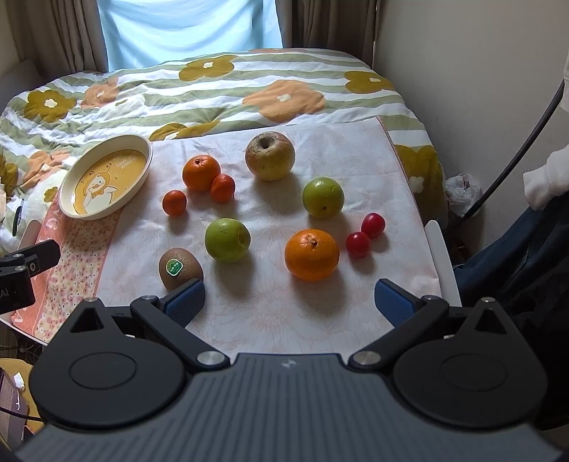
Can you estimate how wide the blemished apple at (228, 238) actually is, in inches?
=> 2.1 in.
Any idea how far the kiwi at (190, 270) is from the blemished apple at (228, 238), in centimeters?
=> 5.6 cm.
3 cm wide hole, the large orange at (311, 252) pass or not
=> No.
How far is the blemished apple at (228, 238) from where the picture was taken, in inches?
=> 11.4 in.
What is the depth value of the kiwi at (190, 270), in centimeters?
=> 27.7 cm.
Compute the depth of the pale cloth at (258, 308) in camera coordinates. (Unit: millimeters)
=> 285 mm.
